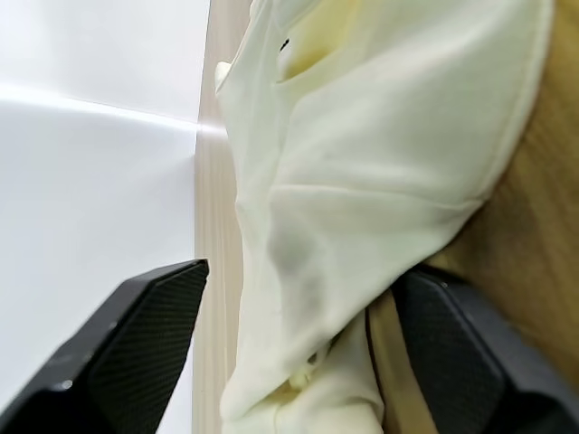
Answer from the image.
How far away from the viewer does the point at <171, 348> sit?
Approx. 7.6 centimetres
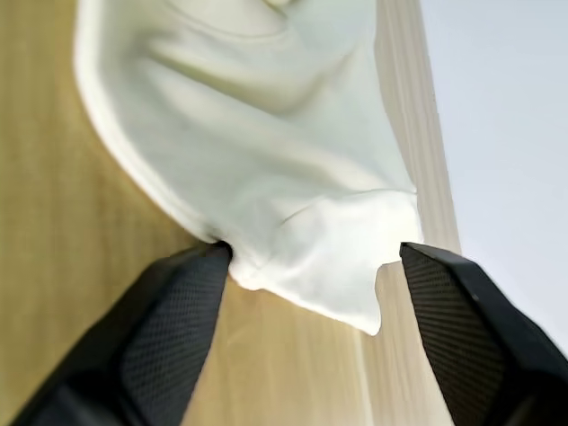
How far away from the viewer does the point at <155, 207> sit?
Approx. 9.5 centimetres
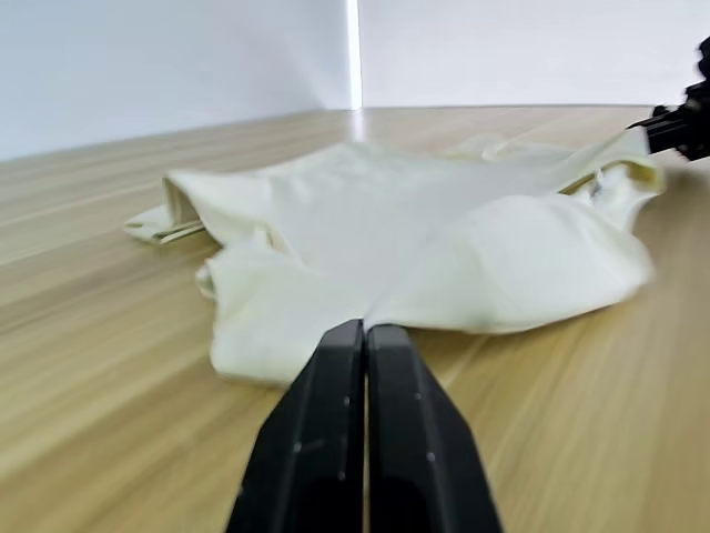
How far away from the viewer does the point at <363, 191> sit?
Approx. 28.6 centimetres
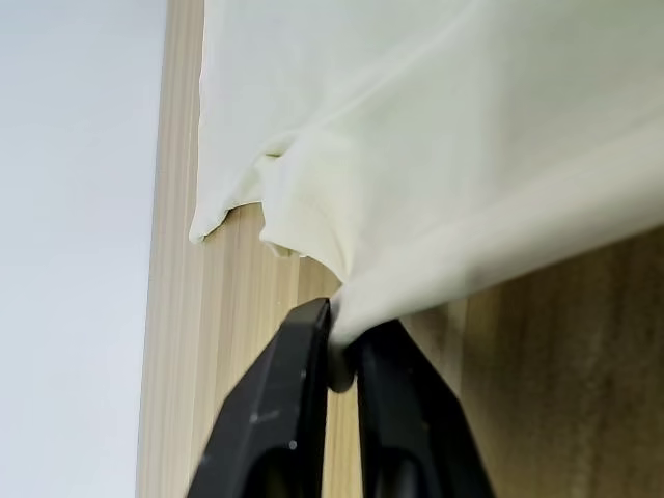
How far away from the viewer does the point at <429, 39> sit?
Approx. 9.6 centimetres
